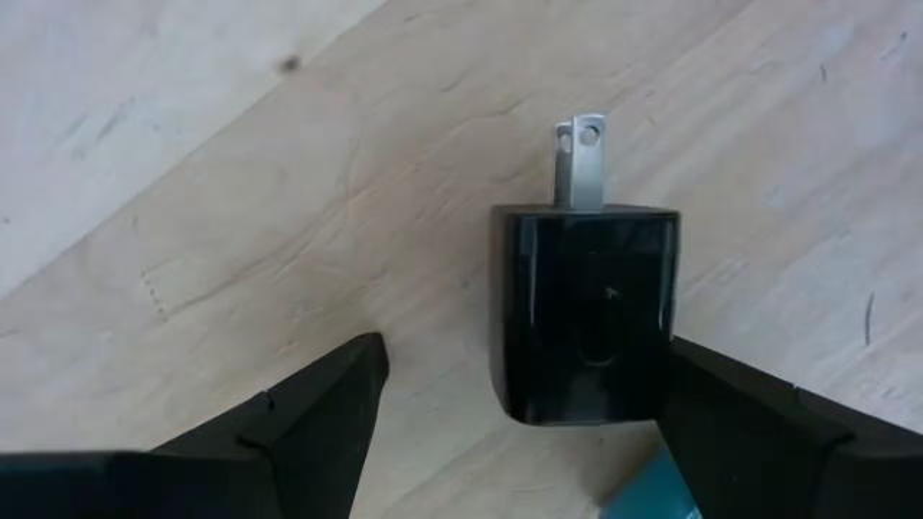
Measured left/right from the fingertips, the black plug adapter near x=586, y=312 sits 0.011 m right.
